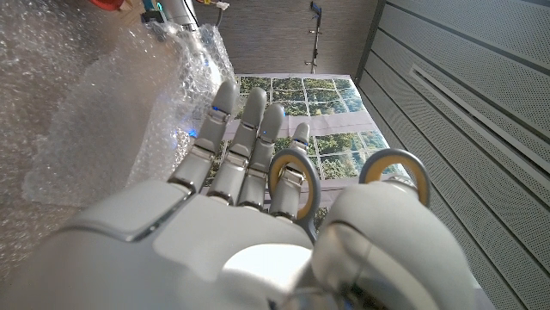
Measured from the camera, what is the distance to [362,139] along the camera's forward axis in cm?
80.9

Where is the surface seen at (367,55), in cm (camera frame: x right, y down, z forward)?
(99.5, -109.5, 214.1)

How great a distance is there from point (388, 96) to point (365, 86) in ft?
1.483

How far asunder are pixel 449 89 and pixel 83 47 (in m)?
1.701

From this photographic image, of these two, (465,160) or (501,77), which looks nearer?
(501,77)

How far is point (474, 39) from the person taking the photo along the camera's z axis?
3.526 ft

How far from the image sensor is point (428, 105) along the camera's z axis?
4.537 feet

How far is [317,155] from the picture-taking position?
77.7 cm

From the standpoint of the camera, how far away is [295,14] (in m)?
1.842

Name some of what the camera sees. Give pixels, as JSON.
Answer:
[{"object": "bubble wrap", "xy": [112, 111]}]

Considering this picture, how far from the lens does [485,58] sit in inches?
40.42

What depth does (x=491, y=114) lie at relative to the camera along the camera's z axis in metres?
1.009

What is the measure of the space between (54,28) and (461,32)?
1.741 m

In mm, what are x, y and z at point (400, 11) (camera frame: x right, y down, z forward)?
(1047, -1192, 1647)

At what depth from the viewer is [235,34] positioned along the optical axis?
1.903 metres

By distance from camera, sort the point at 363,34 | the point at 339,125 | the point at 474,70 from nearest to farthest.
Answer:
the point at 339,125
the point at 474,70
the point at 363,34

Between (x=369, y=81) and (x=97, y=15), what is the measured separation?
7.604ft

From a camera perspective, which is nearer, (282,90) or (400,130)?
(282,90)
